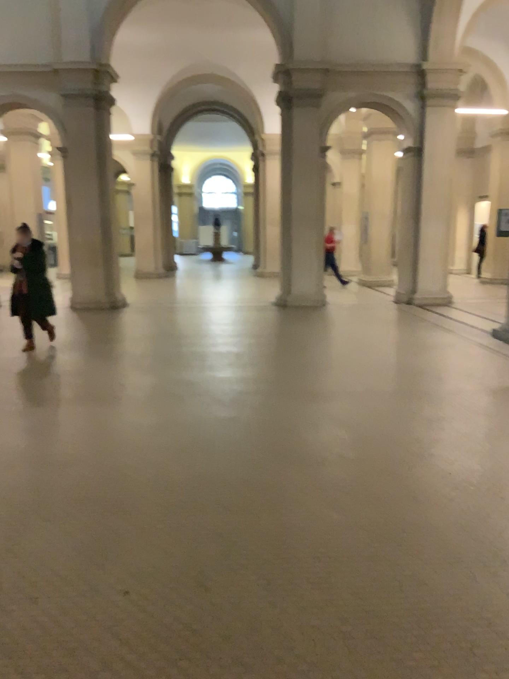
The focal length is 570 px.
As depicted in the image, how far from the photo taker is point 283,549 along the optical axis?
2.76 metres

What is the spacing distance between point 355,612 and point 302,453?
5.33 ft

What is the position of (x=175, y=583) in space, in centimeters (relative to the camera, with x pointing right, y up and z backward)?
(-34, -110, -249)

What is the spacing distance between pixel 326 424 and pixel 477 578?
2.00 m

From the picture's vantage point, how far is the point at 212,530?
9.59 feet

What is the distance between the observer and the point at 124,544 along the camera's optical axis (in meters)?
2.80

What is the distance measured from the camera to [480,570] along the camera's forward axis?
2.60 m

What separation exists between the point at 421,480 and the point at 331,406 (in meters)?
1.48

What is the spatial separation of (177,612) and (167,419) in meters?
2.34

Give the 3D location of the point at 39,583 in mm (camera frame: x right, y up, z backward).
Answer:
(-943, -1109, -2506)

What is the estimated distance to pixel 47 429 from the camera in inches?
172

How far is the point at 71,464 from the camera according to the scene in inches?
147

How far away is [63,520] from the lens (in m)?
3.03

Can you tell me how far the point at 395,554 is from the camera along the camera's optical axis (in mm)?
2709

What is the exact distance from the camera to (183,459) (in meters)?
3.81

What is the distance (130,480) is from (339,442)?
1507 mm

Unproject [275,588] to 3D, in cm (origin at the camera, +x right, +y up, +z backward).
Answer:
(10, -111, -246)
